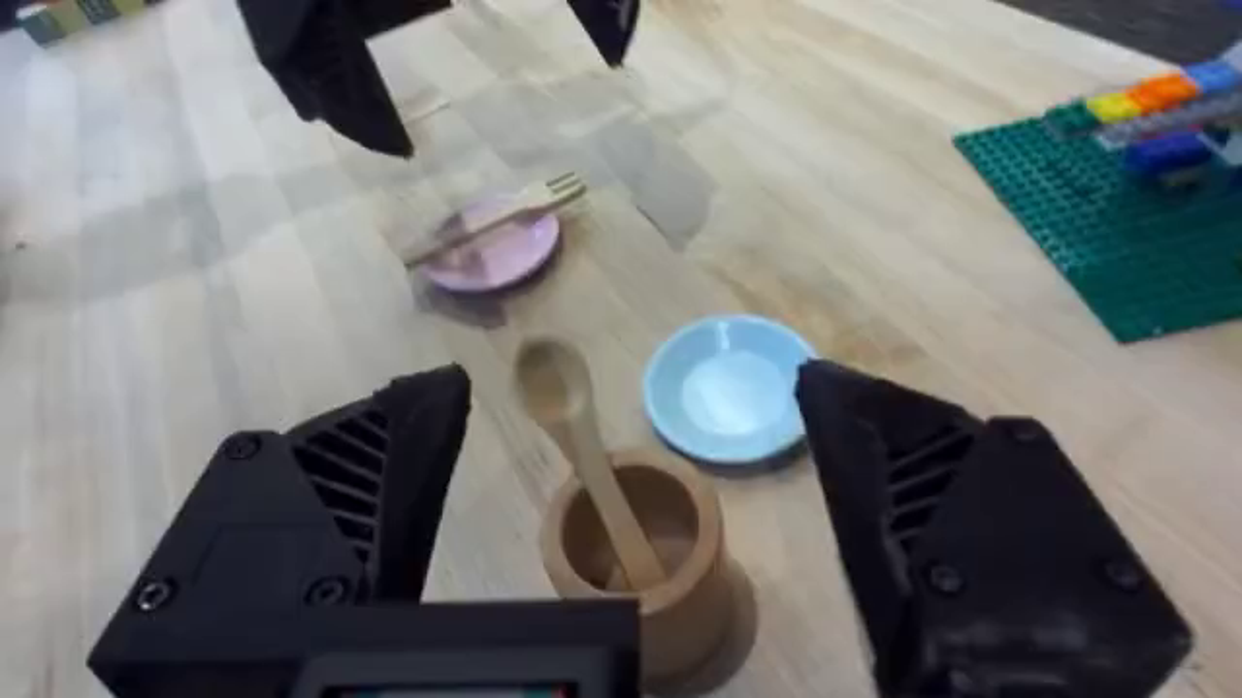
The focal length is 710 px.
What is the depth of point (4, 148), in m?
0.621
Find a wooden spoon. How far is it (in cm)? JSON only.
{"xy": [554, 377], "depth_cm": 23.0}
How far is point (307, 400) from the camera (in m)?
0.361
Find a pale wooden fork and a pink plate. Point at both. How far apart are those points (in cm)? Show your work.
Pale wooden fork: pixel (554, 192), depth ≈ 41.5 cm
Pink plate: pixel (480, 268), depth ≈ 39.7 cm
Gap in the image plane ≈ 6.1 cm
Depth gap = 41.5 - 39.7 = 1.8 cm
Straight-line distance = sqrt(gap in the image plane^2 + depth gap^2) = sqrt(6.1^2 + 1.8^2) = 6.4 cm
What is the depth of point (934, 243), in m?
0.360
